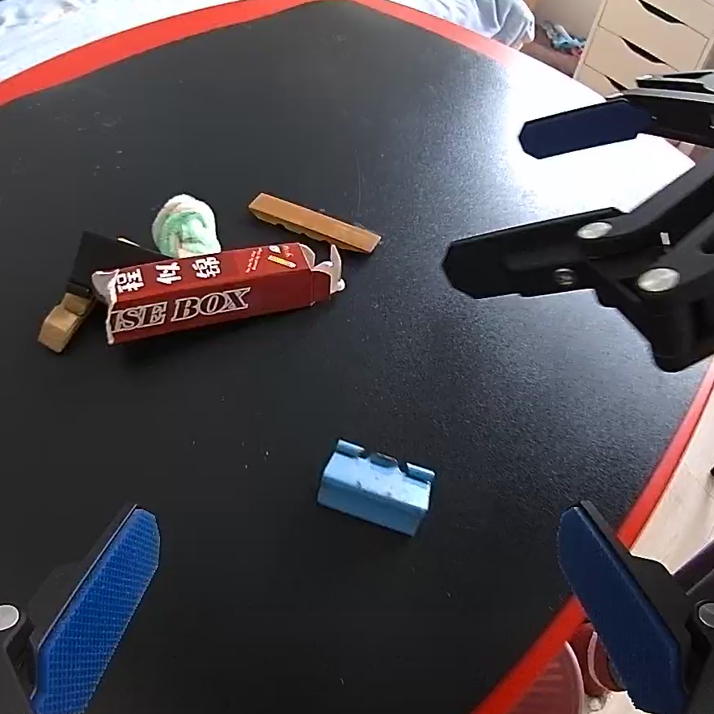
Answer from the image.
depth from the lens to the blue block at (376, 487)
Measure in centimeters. 14.3
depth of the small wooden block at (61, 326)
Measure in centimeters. 16.5
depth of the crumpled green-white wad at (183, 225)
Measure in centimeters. 18.5
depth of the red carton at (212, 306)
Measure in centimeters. 17.1
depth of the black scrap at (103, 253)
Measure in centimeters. 16.5
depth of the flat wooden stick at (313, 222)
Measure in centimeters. 21.0
